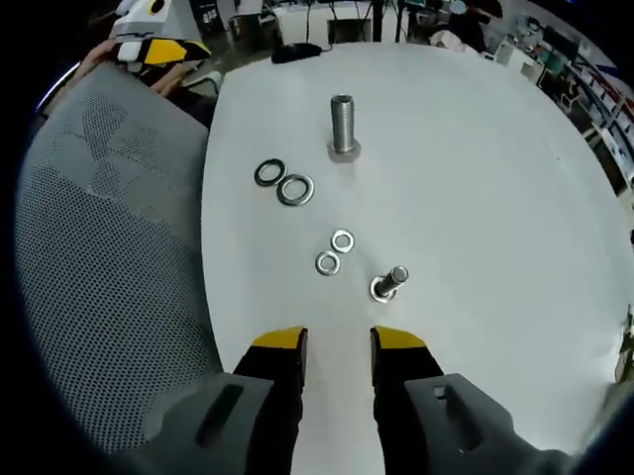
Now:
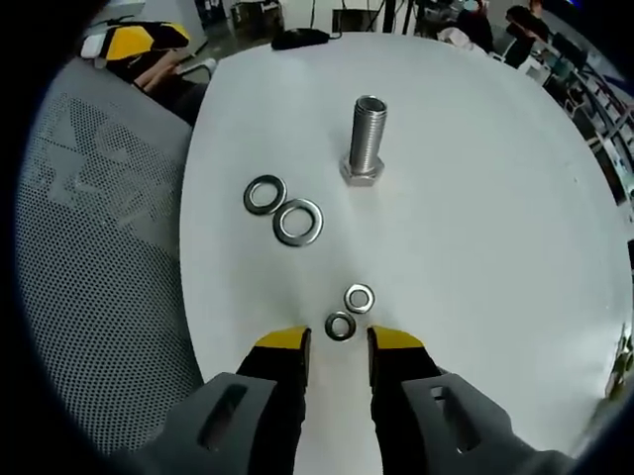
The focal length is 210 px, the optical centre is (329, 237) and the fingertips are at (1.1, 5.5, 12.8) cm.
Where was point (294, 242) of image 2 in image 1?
[292, 203]
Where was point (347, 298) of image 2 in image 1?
[333, 241]
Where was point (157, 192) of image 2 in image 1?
[179, 185]
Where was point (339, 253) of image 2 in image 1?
[327, 210]
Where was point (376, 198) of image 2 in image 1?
[356, 172]
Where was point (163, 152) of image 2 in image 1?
[184, 149]
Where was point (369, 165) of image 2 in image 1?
[348, 145]
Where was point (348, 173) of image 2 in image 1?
[333, 153]
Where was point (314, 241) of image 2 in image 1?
[307, 202]
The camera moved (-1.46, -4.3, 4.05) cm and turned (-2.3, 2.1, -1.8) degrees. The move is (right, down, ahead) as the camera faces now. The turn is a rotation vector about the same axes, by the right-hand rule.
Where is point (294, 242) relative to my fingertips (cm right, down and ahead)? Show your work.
Same point in image 1: (292, 203)
Lens distortion: small
Corrected for the turn = (292, 203) rotated by (2.3, -2.1, 1.8) degrees = (285, 193)
Parallax in y = 193 - 242 = -49 px
Pixels from centre = 193 - 237 = -44 px
Depth = (focal length * move down - pixels from centre * move ahead) / parallax = (210 * (-4.3) - (-44) * 4.05) / (-49) = (-903 - (-178.2)) / (-49) = -724.8 / (-49) = 14.8 cm
Right of the camera = (x - centre x) * depth / focal length = (294 - 329) * 14.8 / 210 = -2.5 cm
Down from the camera = (y - centre y) * depth / focal length = (242 - 237) * 14.8 / 210 = 0.4 cm
From the fingertips = (right, down, depth) - fingertips = (-2.5, 0.4, 14.8) - (1.1, 5.5, 12.8) = (-3.6, -5.1, 2.0) cm
Would the fingertips close on that exact spot? no
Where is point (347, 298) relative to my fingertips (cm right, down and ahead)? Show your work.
Same point in image 1: (333, 241)
Lens distortion: small
Corrected for the turn = (333, 241) rotated by (2.3, -2.1, 1.8) degrees = (325, 233)
Parallax in y = 233 - 298 = -65 px
Pixels from centre = 233 - 237 = -4 px
Depth = (focal length * move down - pixels from centre * move ahead) / parallax = (210 * (-4.3) - (-4) * 4.05) / (-65) = (-903 - (-16.2)) / (-65) = -886.8 / (-65) = 13.6 cm
Right of the camera: about 1.2 cm
Down from the camera: about 4.1 cm
From the fingertips = (right, down, depth) - fingertips = (1.2, 4.1, 13.6) - (1.1, 5.5, 12.8) = (0.1, -1.4, 0.8) cm
Would the fingertips close on that exact spot? maybe
